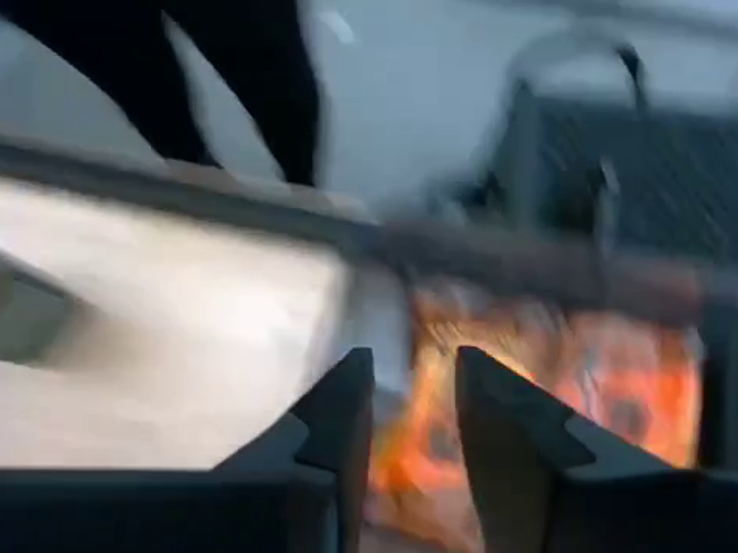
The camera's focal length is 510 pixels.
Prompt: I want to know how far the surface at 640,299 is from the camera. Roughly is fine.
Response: About 0.24 metres.

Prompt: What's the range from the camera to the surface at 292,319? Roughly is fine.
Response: About 0.27 metres.

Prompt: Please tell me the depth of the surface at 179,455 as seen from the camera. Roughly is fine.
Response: About 0.25 metres.

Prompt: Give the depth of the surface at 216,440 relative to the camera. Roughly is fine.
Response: About 0.25 metres.

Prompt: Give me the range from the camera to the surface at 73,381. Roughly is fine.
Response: About 0.26 metres.

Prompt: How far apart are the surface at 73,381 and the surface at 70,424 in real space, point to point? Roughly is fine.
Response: About 0.02 metres.

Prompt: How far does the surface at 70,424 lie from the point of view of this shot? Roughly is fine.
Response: About 0.25 metres.

